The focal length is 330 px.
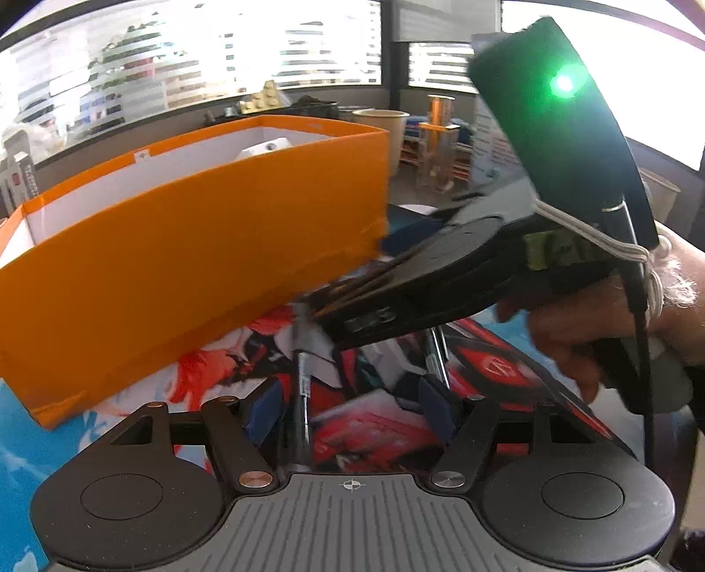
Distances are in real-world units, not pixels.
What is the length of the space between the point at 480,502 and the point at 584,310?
8.9cm

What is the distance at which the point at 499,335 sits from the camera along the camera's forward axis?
19.8cm

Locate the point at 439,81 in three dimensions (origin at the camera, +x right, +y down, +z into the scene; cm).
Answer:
(16.8, -43.8, 52.5)

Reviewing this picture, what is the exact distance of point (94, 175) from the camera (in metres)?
0.223

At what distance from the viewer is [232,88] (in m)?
0.409

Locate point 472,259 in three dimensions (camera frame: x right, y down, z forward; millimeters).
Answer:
(40, -15, 105)

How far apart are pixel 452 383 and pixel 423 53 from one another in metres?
0.653

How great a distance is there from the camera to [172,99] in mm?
357

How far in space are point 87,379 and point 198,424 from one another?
11.7 cm

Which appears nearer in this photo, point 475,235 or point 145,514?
point 145,514

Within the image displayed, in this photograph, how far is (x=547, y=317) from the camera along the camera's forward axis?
11.7 cm

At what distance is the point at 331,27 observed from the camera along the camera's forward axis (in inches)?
17.46

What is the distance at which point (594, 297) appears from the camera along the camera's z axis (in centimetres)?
9.9

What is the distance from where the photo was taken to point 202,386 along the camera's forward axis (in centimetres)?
16.8

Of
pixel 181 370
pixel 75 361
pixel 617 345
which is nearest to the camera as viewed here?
pixel 617 345

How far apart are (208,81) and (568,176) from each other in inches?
20.00

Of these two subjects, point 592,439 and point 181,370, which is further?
point 181,370

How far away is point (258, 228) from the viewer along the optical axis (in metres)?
0.174

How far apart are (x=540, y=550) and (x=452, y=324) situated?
0.579ft

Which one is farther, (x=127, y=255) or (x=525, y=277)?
(x=127, y=255)

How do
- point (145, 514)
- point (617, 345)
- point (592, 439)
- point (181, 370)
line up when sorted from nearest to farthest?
point (145, 514) → point (592, 439) → point (617, 345) → point (181, 370)

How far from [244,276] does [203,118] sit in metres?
0.378

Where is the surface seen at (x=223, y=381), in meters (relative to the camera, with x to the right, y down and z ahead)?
(-0.074, 0.044, 0.172)
